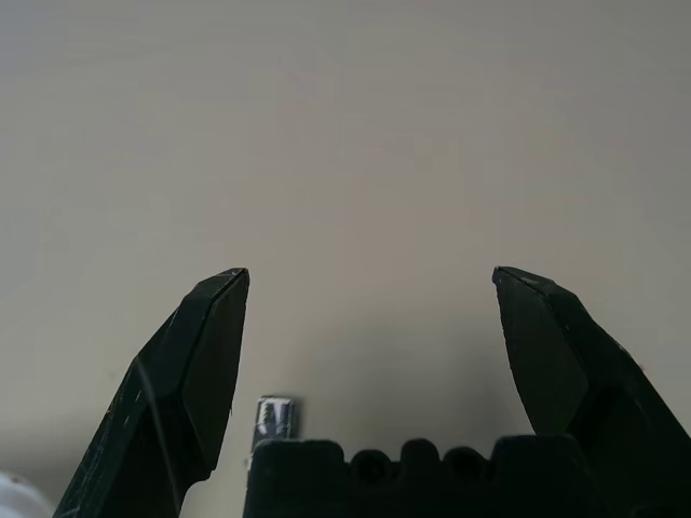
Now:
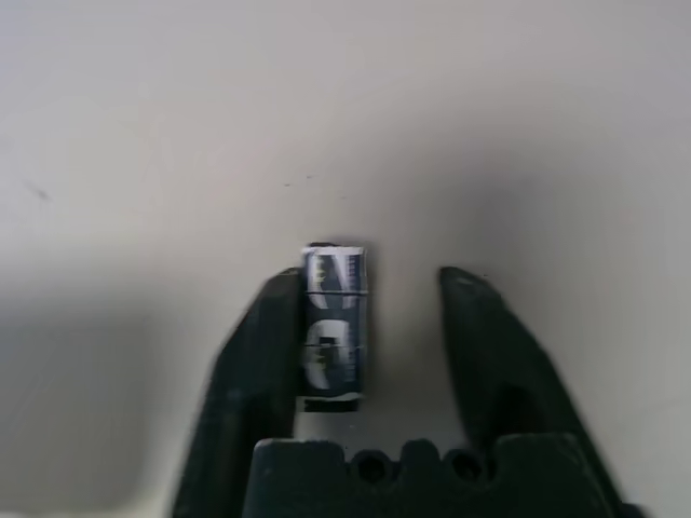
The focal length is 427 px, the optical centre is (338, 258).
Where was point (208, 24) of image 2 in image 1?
[208, 269]
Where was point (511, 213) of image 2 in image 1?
[378, 369]
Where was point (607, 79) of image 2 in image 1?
[429, 289]
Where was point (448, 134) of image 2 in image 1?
[342, 325]
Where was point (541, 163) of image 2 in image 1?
[394, 339]
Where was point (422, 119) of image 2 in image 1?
[327, 317]
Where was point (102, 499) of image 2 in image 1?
out of view
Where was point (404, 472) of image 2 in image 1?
on the gripper
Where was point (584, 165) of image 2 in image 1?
[419, 338]
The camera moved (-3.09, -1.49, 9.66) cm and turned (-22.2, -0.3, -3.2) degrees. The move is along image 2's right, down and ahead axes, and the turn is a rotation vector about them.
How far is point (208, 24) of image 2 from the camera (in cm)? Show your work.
Same point in image 1: (208, 269)
Lens distortion: small
With the camera's turn undone = (208, 269) rotated by (22.2, 0.3, 3.2) degrees = (206, 89)
Disparity in y = 89 − 24 = 65 px
Pixels from centre = 89 − 258 = -169 px
Depth = (focal length × move down − pixels from centre × move ahead) ÷ disparity = (427 × (-1.49) − (-169) × 9.66) ÷ 65 = (-636.23 − (-1632.54)) ÷ 65 = 996.31 ÷ 65 = 15.3 cm
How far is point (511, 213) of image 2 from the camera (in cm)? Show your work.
Same point in image 1: (378, 369)
Lens distortion: small
With the camera's turn undone = (378, 369) rotated by (22.2, 0.3, 3.2) degrees = (378, 203)
Disparity in x = 378 − 511 = -133 px
Pixels from centre = 378 − 338 = 40 px
Depth = (focal length × move right − pixels from centre × move ahead) ÷ disparity = (427 × (-3.09) − 40 × 9.66) ÷ (-133) = (-1319.43 − 386.4) ÷ (-133) = -1705.83 ÷ (-133) = 12.8 cm
